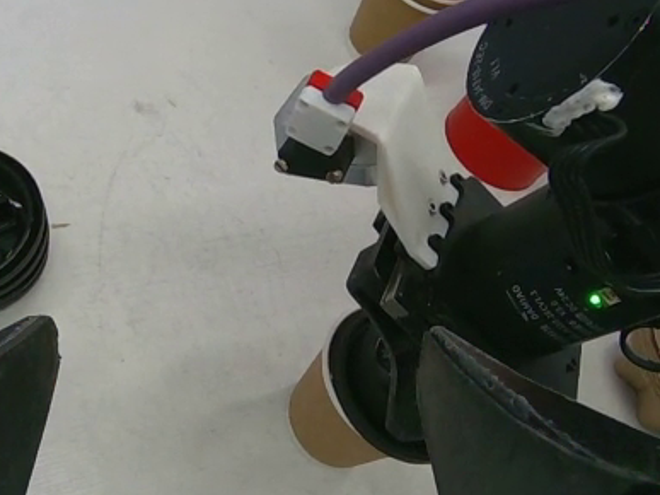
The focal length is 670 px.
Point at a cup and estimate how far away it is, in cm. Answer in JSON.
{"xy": [328, 415], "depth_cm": 37.4}
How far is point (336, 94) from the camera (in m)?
0.219
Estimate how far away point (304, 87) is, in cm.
22.5
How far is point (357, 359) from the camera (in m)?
0.351
